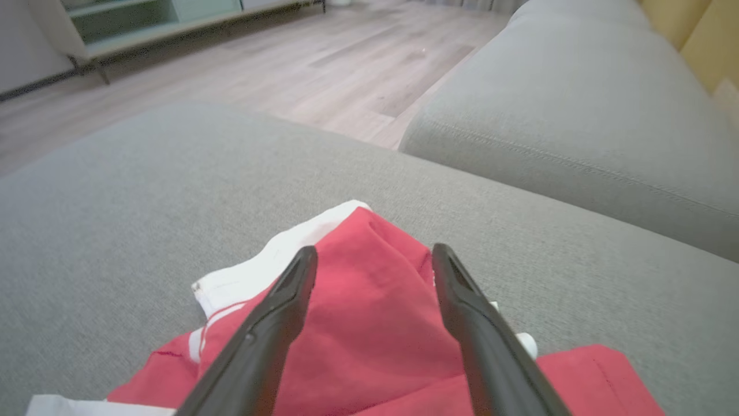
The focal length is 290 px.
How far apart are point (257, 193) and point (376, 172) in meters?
0.124

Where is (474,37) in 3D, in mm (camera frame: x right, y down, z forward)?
(773, -1441, 2077)

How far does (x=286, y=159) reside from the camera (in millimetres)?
323

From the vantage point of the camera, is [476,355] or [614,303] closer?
[476,355]

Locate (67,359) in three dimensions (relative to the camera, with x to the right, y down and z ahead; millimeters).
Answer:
(-195, 83, 172)

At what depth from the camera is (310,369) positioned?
113 mm

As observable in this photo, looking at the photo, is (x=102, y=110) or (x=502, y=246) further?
(x=102, y=110)

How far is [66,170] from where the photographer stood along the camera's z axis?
1.038ft

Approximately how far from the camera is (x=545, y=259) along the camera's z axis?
22.5cm

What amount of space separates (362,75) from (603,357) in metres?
1.645

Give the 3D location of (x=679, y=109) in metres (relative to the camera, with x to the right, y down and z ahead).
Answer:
(0.566, -0.224, 0.488)

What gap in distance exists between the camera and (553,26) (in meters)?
0.841

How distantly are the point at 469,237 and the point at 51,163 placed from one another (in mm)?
493

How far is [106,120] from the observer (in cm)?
117.9

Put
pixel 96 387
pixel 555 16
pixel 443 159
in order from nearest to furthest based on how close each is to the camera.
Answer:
pixel 96 387, pixel 443 159, pixel 555 16

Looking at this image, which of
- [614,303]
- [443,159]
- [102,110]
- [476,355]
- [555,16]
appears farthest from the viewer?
[102,110]

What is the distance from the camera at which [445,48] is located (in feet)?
6.144

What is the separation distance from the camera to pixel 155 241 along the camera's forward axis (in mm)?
234

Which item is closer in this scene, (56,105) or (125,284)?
(125,284)

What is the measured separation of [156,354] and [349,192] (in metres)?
0.192

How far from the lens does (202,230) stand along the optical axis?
242 mm

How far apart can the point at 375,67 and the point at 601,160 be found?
1490 mm

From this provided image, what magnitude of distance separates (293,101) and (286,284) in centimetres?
138.3
